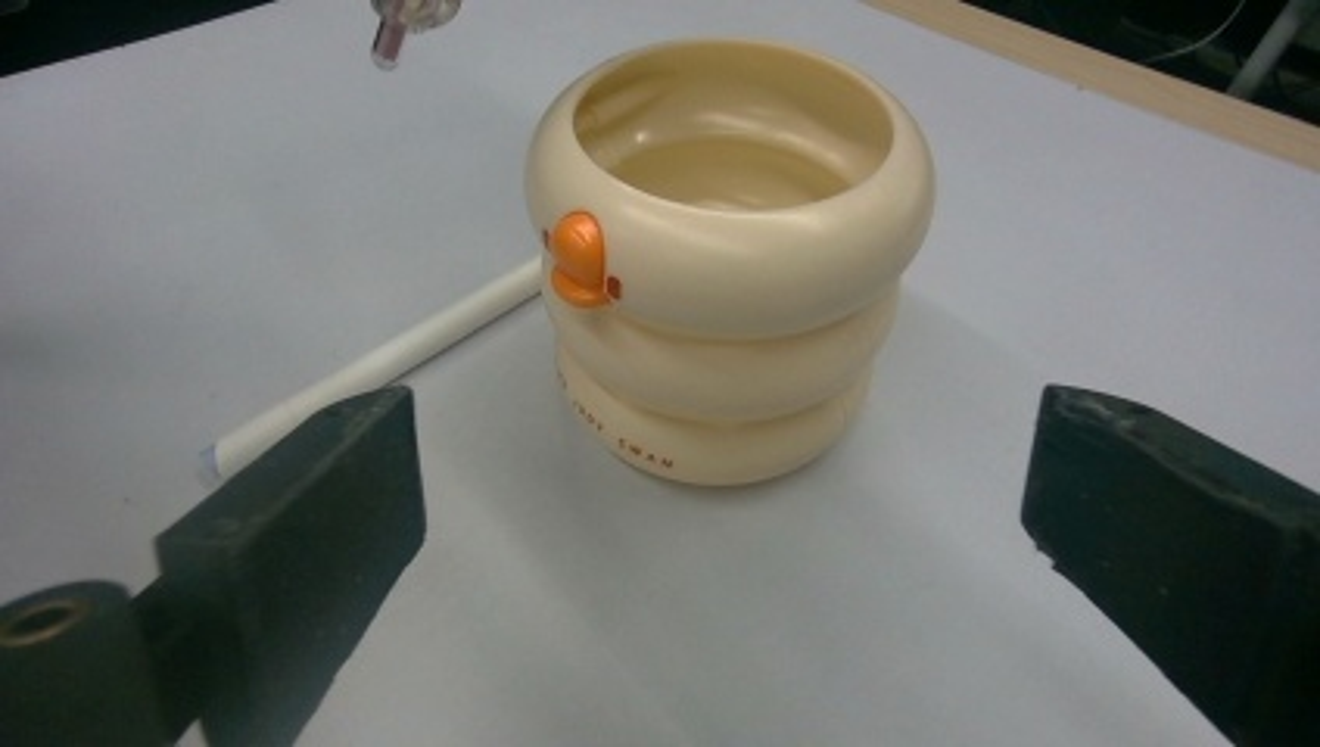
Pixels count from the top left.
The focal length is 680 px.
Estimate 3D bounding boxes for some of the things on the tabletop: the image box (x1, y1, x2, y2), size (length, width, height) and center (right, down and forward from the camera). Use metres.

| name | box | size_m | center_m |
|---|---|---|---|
| cream ribbed cup | [526, 40, 934, 486] | [0.092, 0.090, 0.098] | [0.015, -0.026, 0.195] |

